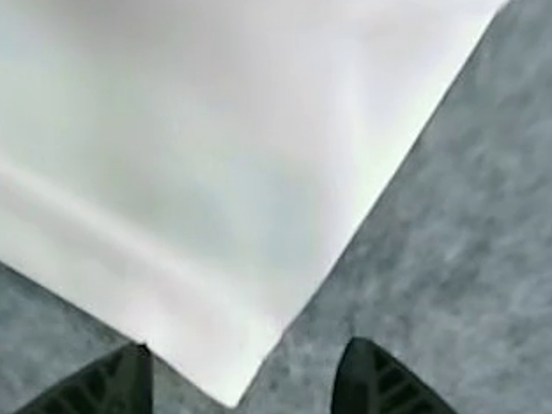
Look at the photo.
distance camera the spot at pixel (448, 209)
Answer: It's about 5.6 inches away.
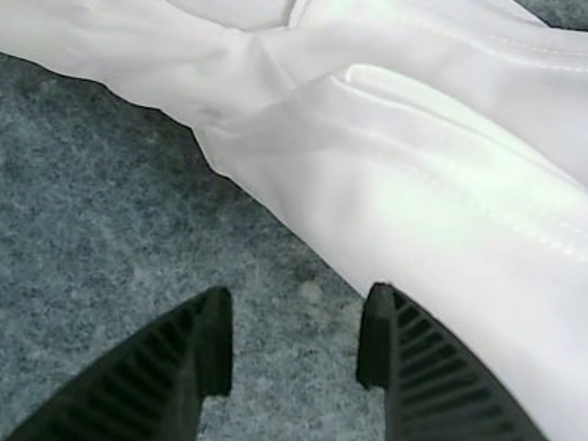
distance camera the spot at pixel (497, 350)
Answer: It's about 5.8 inches away.
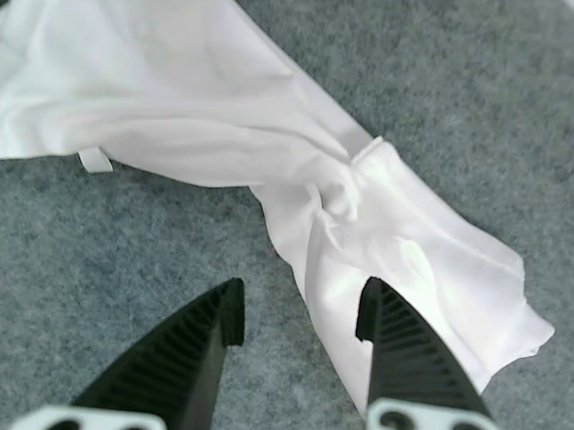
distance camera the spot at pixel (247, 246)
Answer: It's about 8.5 inches away.
